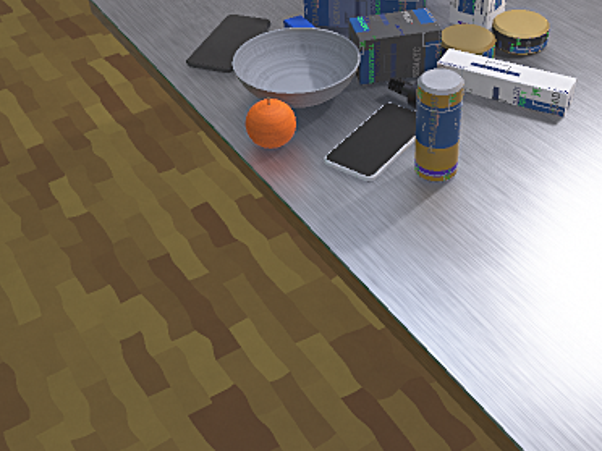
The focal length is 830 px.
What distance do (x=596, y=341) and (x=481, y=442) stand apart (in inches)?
32.94

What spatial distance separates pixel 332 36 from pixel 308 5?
0.429 ft

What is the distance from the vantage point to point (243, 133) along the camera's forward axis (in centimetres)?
110.3

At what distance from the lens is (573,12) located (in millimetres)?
1305

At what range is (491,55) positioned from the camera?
1186 millimetres

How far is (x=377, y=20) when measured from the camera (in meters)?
1.169

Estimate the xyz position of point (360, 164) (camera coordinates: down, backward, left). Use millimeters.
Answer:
(-77, -1028, -74)

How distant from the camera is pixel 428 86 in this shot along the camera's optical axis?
922 millimetres

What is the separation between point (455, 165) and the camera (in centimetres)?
99.7

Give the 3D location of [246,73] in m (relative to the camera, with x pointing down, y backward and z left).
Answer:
(-0.215, -1.165, 0.076)

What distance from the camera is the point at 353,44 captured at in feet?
3.799

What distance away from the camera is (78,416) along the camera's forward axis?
169.5 centimetres

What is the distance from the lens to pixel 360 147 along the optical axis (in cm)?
105.2

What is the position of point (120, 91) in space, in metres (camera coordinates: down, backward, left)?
(-0.417, -2.580, 0.557)
